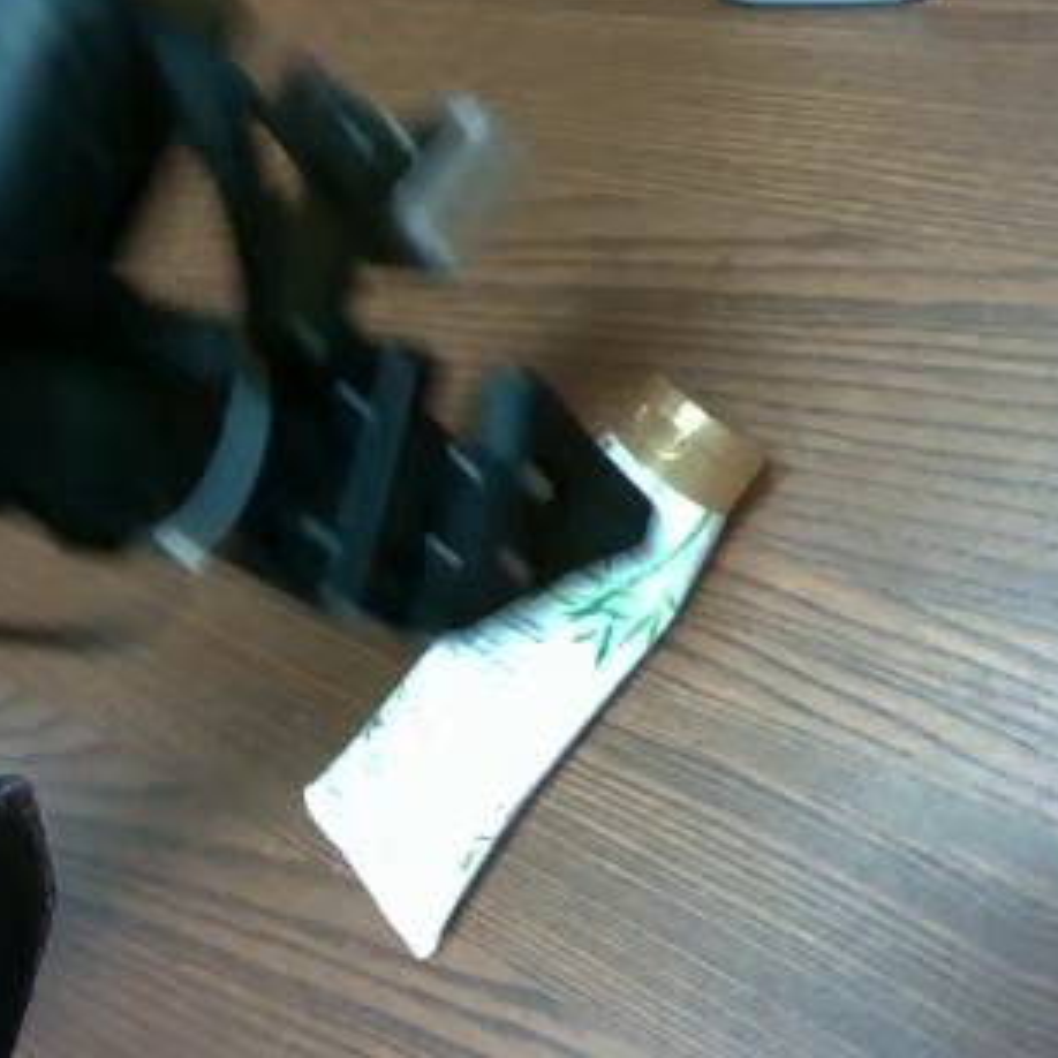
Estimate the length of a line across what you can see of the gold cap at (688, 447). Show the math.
Actual size ≈ 4.6 cm
Opposite edges: (634, 410), (745, 486)
Size in pixels = sqrt((745 - 634)^2 + (486 - 410)^2) = 135 px
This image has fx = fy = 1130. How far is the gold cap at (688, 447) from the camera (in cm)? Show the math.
Distance from the camera = focal length * actual size / size in pixels = 1130 * 4.6 / 135 = 38.5 cm
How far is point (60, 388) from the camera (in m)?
0.224
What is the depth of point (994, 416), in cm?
36.8
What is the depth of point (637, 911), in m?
0.370
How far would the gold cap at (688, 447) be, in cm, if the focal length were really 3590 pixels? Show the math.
Distance from the camera = focal length * actual size / size in pixels = 3590 * 4.6 / 135 = 122.3 cm
